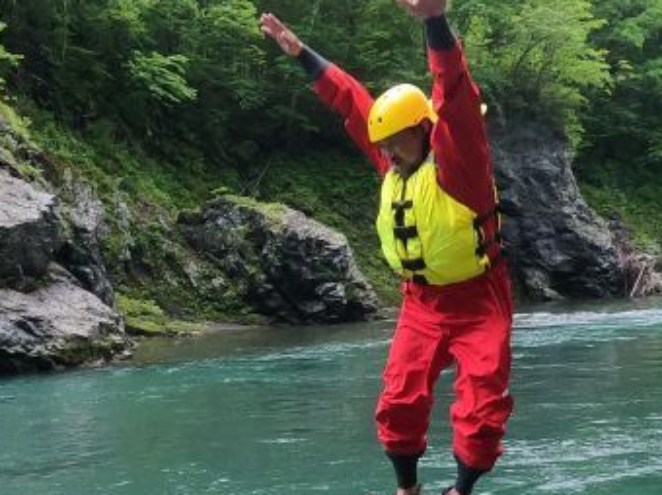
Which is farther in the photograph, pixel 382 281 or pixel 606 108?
pixel 606 108

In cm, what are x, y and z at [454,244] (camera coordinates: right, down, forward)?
(57, -1, 444)

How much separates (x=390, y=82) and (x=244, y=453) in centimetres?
2270

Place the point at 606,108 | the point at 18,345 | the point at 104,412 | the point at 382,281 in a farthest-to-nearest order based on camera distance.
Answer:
the point at 606,108 → the point at 382,281 → the point at 18,345 → the point at 104,412

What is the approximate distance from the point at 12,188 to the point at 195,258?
24.6 feet

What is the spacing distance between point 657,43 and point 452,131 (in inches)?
1662

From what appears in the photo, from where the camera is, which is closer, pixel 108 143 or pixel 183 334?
pixel 183 334

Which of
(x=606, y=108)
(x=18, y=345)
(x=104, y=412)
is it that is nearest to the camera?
(x=104, y=412)

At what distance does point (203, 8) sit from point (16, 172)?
13.5 metres

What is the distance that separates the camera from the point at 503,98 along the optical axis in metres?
34.0

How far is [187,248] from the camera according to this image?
2449 centimetres

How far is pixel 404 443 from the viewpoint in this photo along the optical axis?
4.69 meters

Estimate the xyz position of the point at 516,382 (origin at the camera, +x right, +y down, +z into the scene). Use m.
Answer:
(2.58, 1.90, 13.24)

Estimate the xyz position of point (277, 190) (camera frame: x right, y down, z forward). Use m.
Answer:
(-1.76, -1.82, 30.55)

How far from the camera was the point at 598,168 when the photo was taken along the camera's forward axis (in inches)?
1600

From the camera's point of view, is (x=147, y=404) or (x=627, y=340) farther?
(x=627, y=340)

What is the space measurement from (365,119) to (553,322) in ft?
62.1

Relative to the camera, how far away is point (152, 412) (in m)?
11.2

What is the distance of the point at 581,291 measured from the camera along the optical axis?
109ft

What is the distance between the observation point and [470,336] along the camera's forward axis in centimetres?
460

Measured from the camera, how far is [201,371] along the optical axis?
589 inches

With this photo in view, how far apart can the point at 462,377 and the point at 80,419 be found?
7417mm

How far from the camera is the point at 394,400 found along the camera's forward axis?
15.3 ft
